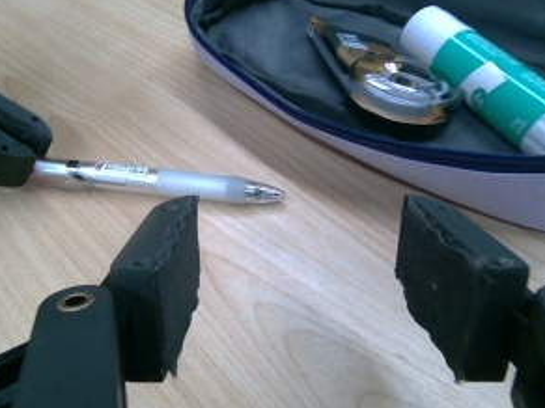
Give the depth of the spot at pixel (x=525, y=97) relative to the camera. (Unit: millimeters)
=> Estimated at 158 millimeters.
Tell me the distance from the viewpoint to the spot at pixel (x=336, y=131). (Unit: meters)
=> Somewhere near 0.158 meters.
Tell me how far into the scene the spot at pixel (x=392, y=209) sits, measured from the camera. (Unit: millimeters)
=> I'd say 166 millimeters.
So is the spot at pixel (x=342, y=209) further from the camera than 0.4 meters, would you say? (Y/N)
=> N
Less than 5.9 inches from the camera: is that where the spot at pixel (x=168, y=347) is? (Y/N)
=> Y
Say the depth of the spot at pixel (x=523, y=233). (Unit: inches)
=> I'd say 6.1 inches.
